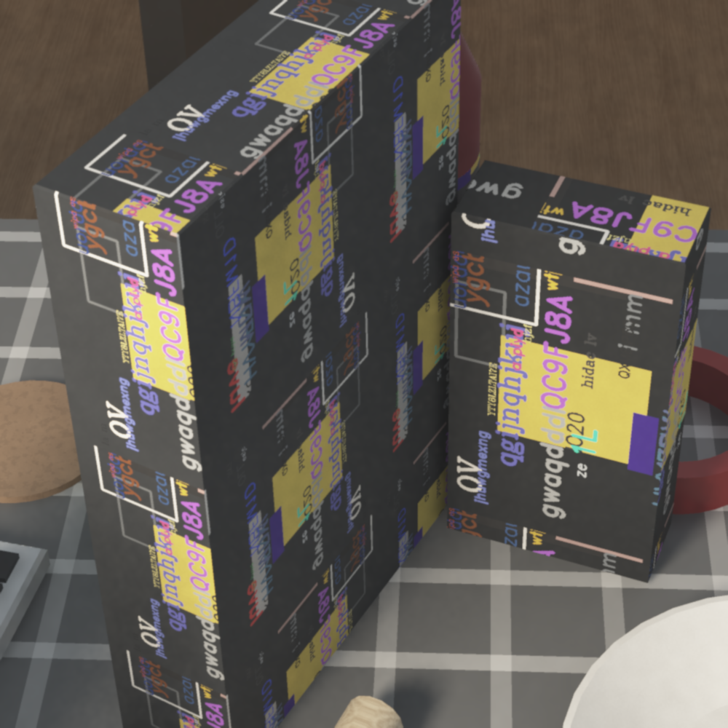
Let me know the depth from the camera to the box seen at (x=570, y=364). 77.6 centimetres
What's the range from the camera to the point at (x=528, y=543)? 85.5 centimetres
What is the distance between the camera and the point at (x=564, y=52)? 266.0 centimetres
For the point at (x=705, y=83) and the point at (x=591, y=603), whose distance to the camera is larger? The point at (x=705, y=83)
